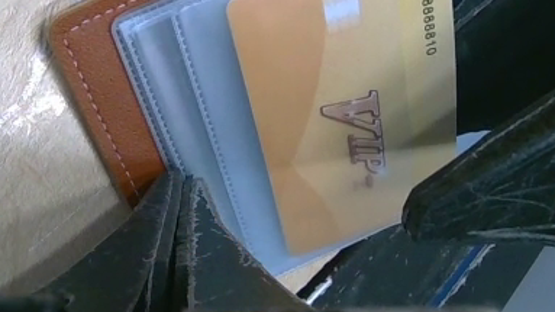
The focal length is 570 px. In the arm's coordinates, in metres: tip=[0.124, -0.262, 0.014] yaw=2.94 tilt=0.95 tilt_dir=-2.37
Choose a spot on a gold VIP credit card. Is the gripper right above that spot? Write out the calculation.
Gold VIP credit card: pixel (342, 90)
Going straight down, the gripper lands at: (168, 183)
Error right in the image ≈ 0.029 m
Error up in the image ≈ 0.026 m
Image right, in the arm's axes = (cos(yaw), sin(yaw)) = (cos(2.94), sin(2.94)) = (-0.980, 0.200)
Image up, in the arm's axes = (-sin(yaw), cos(yaw)) = (-0.200, -0.980)
Move = error right * image right + error up * image up = 0.029 * (-0.980, 0.200) + 0.026 * (-0.200, -0.980) = (-0.034, -0.020) m
New position = tip + move = (0.124, -0.262) + (-0.034, -0.020) = (0.090, -0.282) m
Distance to move = sqrt((-0.034)^2 + (-0.020)^2) = 0.039 m
Lined up (within 0.02 m)? 0.039 >= 0.02, so no
